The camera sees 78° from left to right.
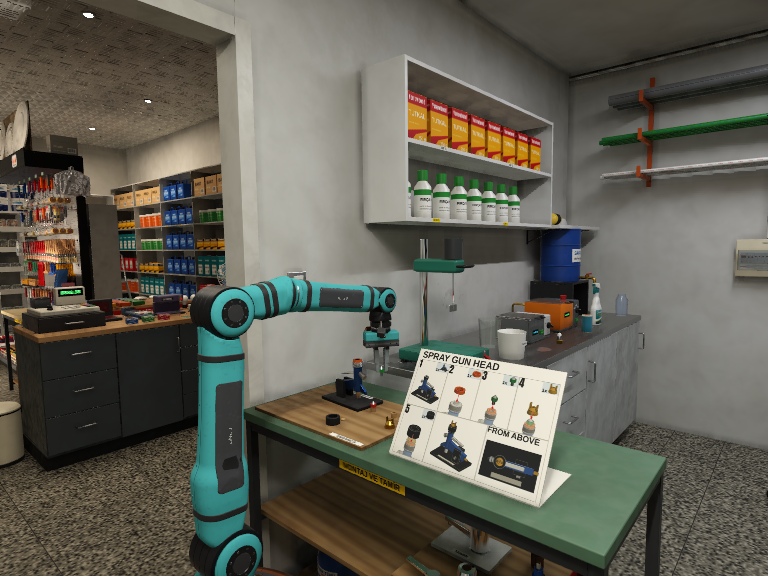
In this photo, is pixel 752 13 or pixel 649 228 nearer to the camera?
pixel 752 13

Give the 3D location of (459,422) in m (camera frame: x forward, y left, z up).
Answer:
(1.203, -0.192, -0.341)

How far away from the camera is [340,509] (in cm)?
168.8

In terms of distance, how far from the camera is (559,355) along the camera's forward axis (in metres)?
2.260

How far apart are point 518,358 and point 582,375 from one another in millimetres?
616

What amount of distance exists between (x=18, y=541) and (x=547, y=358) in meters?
2.643

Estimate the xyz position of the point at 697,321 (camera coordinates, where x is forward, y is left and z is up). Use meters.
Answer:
(3.336, -2.205, -0.236)

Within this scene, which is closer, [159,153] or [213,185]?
[213,185]

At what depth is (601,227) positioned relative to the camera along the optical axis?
3.710 meters

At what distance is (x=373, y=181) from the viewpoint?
6.705 feet

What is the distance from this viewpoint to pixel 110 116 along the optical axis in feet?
23.621

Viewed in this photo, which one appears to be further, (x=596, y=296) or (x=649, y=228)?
(x=649, y=228)

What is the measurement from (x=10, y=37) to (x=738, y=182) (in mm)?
6235

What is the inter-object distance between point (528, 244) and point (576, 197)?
799mm

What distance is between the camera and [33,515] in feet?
8.139

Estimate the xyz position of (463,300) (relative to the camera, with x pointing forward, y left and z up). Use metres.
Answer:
(2.764, -0.463, -0.073)

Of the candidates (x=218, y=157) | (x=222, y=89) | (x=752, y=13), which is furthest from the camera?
(x=218, y=157)

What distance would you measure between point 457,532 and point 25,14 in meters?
5.193

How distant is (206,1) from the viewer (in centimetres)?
151.7

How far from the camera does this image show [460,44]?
2.608 meters

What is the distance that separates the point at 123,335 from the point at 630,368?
346.1 centimetres

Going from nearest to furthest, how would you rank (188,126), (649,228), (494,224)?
1. (494,224)
2. (649,228)
3. (188,126)

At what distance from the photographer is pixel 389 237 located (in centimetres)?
224.3
